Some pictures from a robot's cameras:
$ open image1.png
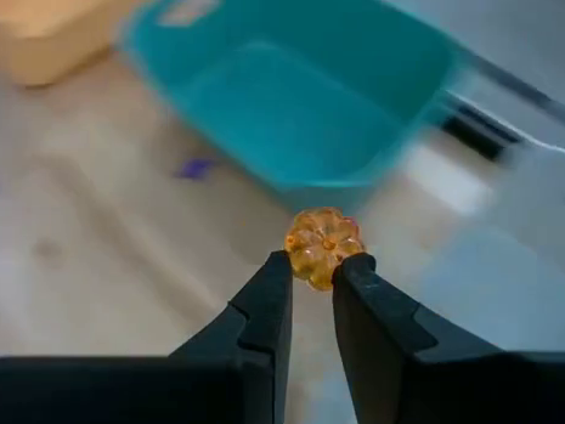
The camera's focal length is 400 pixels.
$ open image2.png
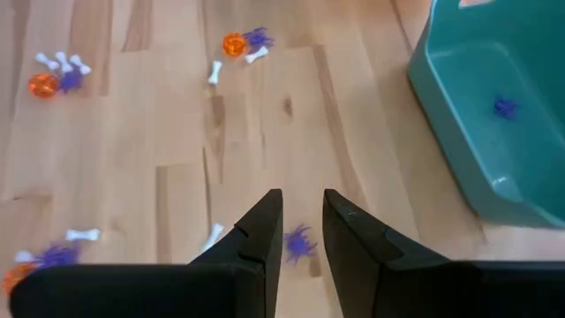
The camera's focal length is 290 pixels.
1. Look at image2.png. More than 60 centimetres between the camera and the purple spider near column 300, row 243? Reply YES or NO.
NO
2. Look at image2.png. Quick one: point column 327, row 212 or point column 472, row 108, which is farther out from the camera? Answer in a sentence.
For point column 472, row 108 versus point column 327, row 212, the deeper object is point column 472, row 108.
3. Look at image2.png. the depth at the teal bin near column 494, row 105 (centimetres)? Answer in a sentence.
The teal bin near column 494, row 105 lies at roughly 27.8 centimetres from the camera.
